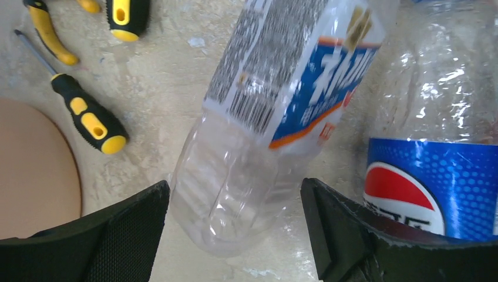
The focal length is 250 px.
Question: Moving your eyes downward from the top of the picture, which do you hit first: the white-and-blue-labelled bottle at (282, 100) or the blue Pepsi bottle at (435, 170)?
a: the blue Pepsi bottle
b: the white-and-blue-labelled bottle
Answer: b

Question: From which side of the photo should a sideways-moving cover start so that the white-and-blue-labelled bottle at (282, 100) stays visible longer than the yellow-and-black screwdriver at (82, 115), left or right?
a: right
b: left
Answer: b

Question: An arrow in the image starts at the white-and-blue-labelled bottle at (282, 100) and ends at the blue Pepsi bottle at (435, 170). Ignoring vertical movement, which way does it point, right or left?
a: left
b: right
Answer: b

Question: If a background remover erased everything farther away than the nearer of the yellow-and-black screwdriver at (82, 115) and the blue Pepsi bottle at (435, 170), would the yellow-and-black screwdriver at (82, 115) survive?
a: no
b: yes
Answer: a

Question: Turned a quarter turn counterclockwise, would the yellow-and-black screwdriver at (82, 115) sit above the blue Pepsi bottle at (435, 170) in the picture?
a: no
b: yes
Answer: a

Question: If the two objects were slid sideways until they lined up along the camera's line of sight, which would block the other from view, the blue Pepsi bottle at (435, 170) or the yellow-and-black screwdriver at (82, 115)?
a: the blue Pepsi bottle
b: the yellow-and-black screwdriver
Answer: a

